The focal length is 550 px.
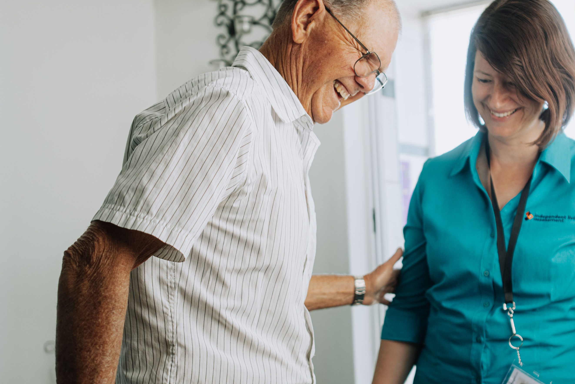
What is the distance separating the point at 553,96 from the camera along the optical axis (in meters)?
1.20

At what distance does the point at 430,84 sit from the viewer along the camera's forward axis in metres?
2.50

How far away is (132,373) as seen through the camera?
0.87 metres

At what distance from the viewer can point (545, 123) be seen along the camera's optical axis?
1245 mm

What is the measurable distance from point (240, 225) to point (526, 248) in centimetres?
66

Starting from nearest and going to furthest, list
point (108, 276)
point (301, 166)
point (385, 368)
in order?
point (108, 276) → point (301, 166) → point (385, 368)

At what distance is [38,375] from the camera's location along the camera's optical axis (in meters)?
2.04

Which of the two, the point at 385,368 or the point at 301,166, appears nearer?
the point at 301,166

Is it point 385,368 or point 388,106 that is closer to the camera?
point 385,368

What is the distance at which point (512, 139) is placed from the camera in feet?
4.16

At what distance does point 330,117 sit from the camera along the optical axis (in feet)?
3.83

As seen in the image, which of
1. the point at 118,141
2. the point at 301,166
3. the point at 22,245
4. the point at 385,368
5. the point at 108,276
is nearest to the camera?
the point at 108,276

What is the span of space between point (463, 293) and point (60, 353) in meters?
0.88

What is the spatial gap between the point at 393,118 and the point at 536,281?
3.48 feet

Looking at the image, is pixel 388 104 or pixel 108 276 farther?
pixel 388 104

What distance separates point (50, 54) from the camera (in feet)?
7.07

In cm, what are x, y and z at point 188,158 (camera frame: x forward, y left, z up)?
(70, 13, 4)

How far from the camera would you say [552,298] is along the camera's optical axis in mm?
1136

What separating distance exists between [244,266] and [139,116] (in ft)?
0.97

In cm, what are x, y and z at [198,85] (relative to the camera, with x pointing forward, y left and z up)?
(81, 13, 16)

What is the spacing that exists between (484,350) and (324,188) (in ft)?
3.14

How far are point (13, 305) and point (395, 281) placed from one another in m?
1.39

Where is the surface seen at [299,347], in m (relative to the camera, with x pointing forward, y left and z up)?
(0.99, -0.02, -0.28)
